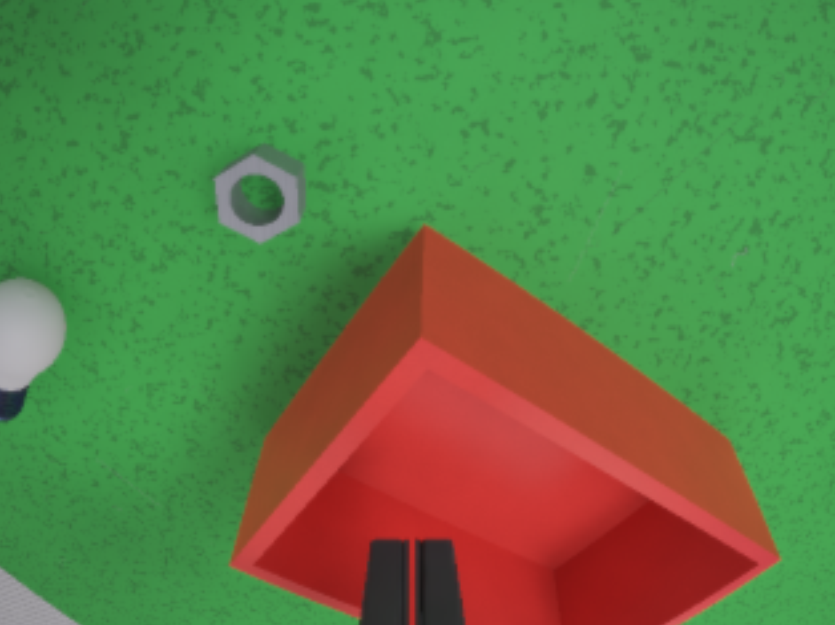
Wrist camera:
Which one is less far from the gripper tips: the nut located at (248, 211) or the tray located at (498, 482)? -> the tray
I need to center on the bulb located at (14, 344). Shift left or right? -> Left.
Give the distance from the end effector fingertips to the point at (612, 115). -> Something like 97 millimetres.
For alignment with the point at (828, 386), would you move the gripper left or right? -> I'm going with right.
